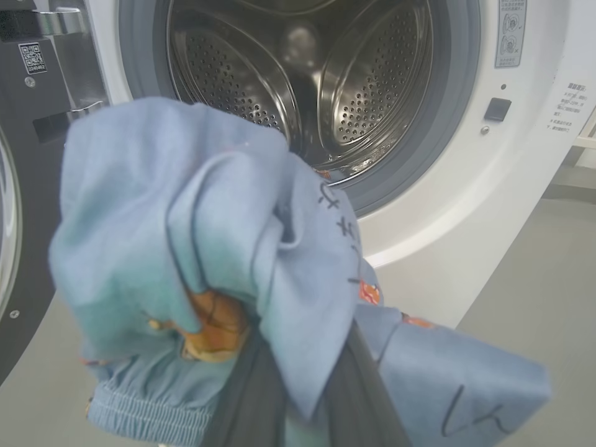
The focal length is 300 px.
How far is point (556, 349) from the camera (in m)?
0.60
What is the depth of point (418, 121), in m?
0.32
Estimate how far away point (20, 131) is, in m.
0.20
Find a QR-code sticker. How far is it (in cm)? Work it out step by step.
Pixel: (32, 58)
Endpoints: (28, 43), (38, 73)
Size in pixels = √((38 - 28)² + (73 - 43)²) = 32 px
True size ≈ 2.0 cm
Depth = focal length × true size / size in pixels = 300 × 2.0 / 32 = 18.8 cm
